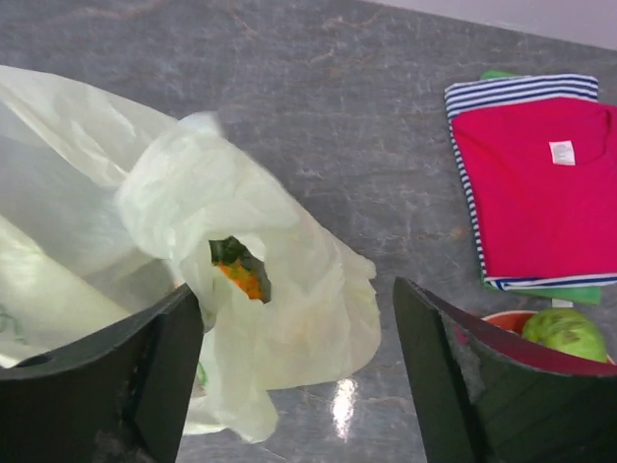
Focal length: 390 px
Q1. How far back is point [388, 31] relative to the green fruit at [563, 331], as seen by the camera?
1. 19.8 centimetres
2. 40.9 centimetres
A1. 1

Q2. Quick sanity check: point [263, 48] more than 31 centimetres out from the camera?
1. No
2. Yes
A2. 2

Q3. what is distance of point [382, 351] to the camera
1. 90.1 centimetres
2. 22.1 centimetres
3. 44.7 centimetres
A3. 3

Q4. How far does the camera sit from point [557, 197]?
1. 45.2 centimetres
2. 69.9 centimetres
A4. 1

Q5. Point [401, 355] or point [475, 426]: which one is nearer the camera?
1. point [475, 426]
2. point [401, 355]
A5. 1

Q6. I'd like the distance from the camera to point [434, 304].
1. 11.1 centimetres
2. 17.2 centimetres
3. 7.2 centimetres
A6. 1

